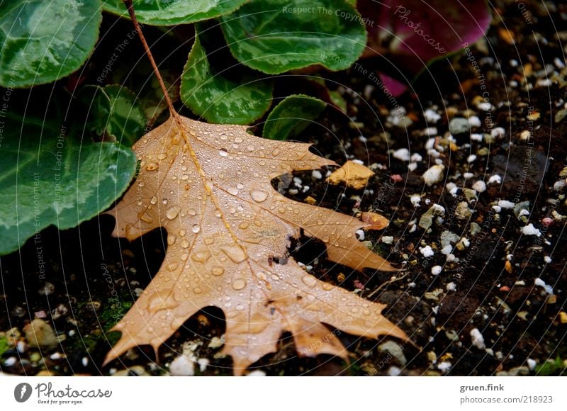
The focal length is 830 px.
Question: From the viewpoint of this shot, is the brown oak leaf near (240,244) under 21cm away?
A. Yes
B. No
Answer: B. No

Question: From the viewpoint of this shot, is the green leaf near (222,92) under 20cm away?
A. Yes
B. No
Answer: B. No

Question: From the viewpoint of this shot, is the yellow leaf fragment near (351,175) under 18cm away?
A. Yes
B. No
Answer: B. No

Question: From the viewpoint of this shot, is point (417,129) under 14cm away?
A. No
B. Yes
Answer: A. No

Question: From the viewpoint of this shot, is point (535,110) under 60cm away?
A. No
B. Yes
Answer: B. Yes

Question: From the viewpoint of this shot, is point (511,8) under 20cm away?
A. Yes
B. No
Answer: B. No

